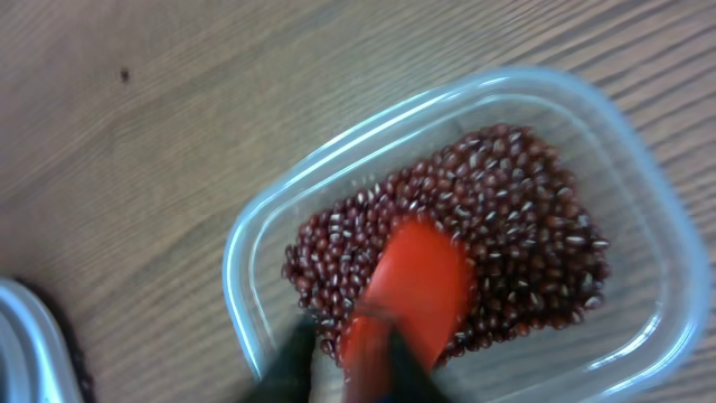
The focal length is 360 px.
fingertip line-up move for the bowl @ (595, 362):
Right: 11.7 centimetres, down: 7.4 centimetres
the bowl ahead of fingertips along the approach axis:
5.6 centimetres
